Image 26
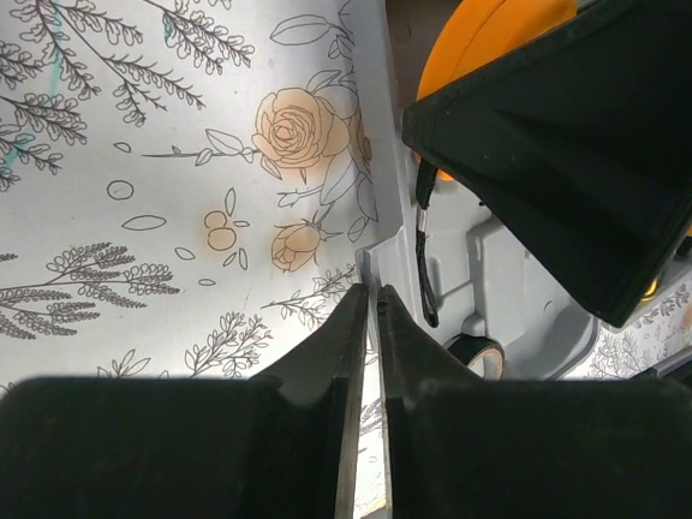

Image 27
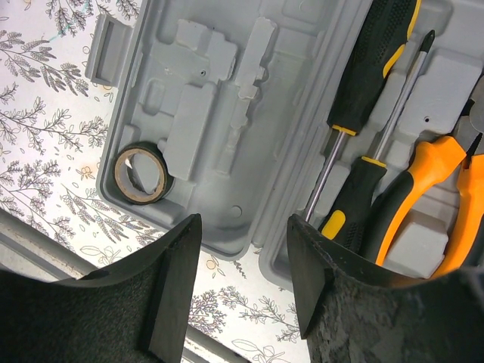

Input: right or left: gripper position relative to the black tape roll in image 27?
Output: right
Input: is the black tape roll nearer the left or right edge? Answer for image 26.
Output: right
